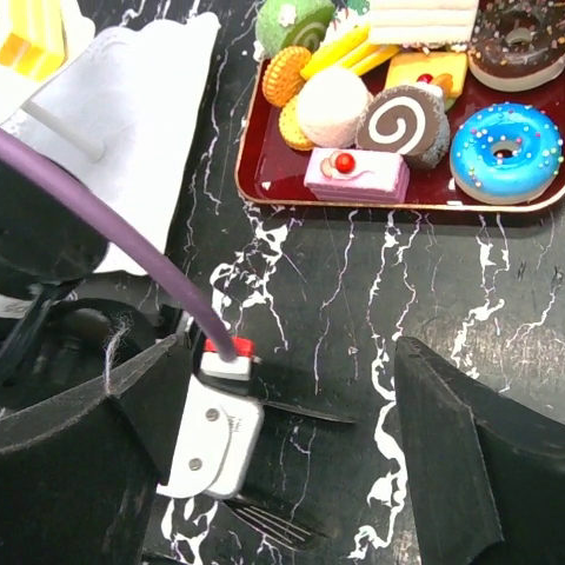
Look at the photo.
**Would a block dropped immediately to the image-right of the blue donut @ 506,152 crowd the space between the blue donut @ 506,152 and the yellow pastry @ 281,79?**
no

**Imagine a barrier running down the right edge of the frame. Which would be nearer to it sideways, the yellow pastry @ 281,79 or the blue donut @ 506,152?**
the blue donut

